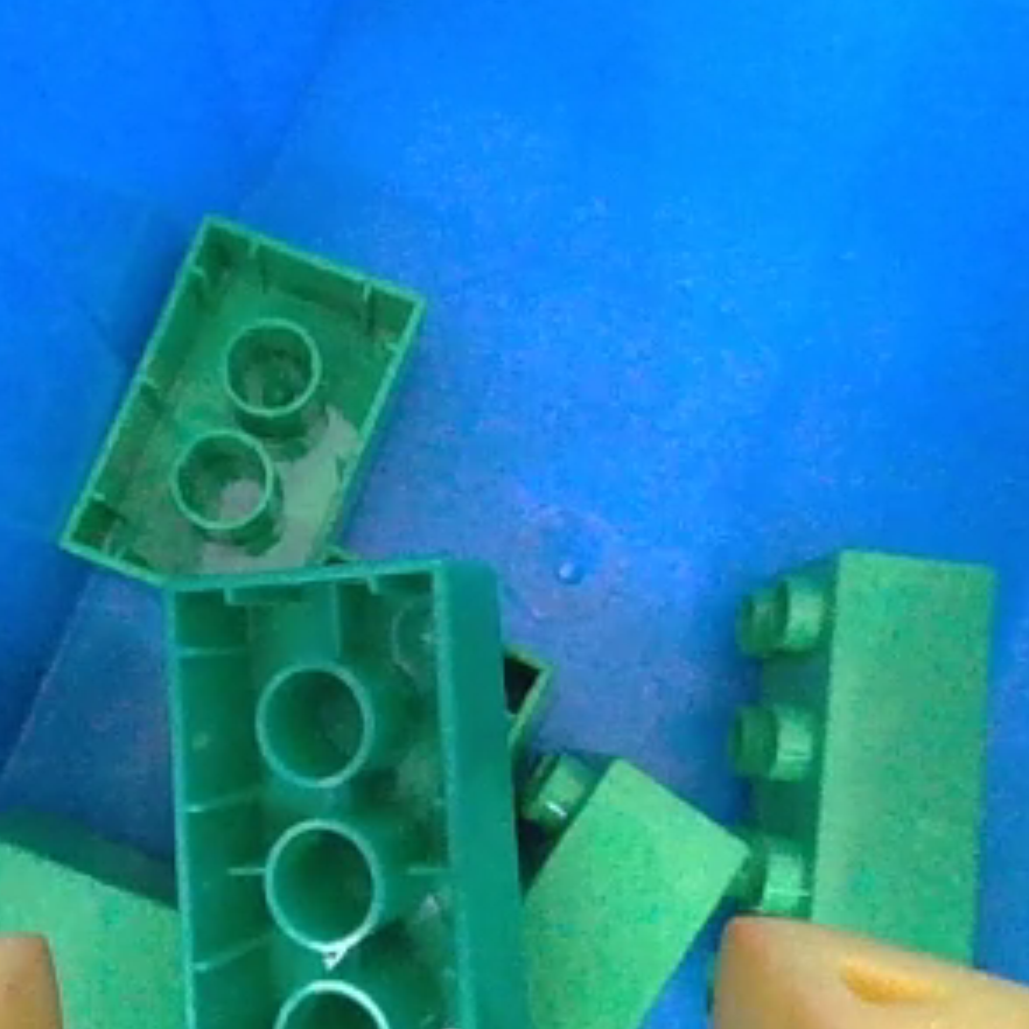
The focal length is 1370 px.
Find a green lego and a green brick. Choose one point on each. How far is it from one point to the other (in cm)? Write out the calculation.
Green lego: pixel (250, 414), depth ≈ 17.4 cm
Green brick: pixel (855, 747), depth ≈ 16.0 cm
Difference across the image ≈ 8.2 cm
Depth difference = 17.4 - 16.0 = 1.4 cm
Straight-line distance = √(difference across the image² + depth difference²) = √(8.2² + 1.4²) = 8.3 cm
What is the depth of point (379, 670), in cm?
14.3
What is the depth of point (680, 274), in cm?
20.2
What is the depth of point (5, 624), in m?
0.165
